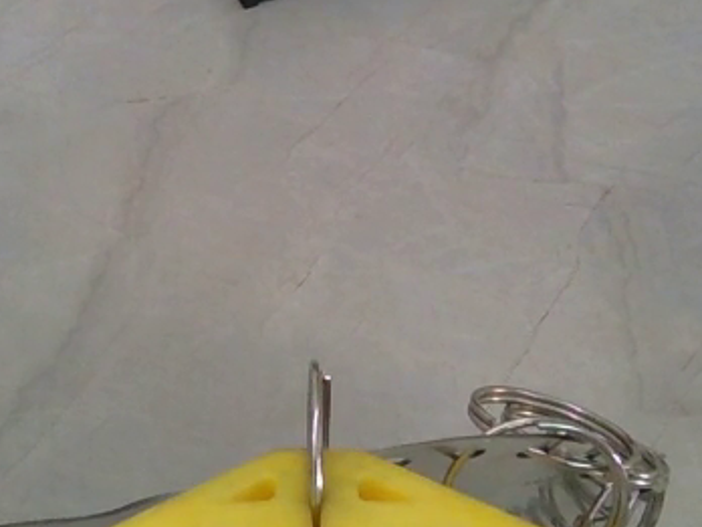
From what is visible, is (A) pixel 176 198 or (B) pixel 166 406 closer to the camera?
(B) pixel 166 406

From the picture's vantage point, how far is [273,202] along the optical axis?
12.40 inches

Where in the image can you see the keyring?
[565,441]

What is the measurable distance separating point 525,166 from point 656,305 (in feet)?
0.241

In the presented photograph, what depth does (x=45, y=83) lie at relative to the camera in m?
0.344

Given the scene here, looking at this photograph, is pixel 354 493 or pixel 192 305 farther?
pixel 192 305

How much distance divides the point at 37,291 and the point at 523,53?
9.04 inches

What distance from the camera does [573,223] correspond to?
1.022 ft

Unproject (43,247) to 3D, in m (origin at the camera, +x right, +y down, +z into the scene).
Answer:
(-0.120, -0.006, 0.305)

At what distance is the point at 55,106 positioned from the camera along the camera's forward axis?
1.109 ft

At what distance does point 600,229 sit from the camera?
31.1 centimetres

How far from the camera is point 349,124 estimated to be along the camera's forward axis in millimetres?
334

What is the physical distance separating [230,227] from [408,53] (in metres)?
0.117

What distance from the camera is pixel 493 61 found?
35.0cm

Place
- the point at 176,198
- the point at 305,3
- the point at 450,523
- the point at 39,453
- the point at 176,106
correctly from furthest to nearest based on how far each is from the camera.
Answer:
the point at 305,3 → the point at 176,106 → the point at 176,198 → the point at 39,453 → the point at 450,523

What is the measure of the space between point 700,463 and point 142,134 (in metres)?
0.243

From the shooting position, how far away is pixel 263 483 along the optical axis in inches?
3.30

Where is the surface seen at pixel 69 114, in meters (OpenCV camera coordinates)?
(-0.123, -0.065, 0.335)
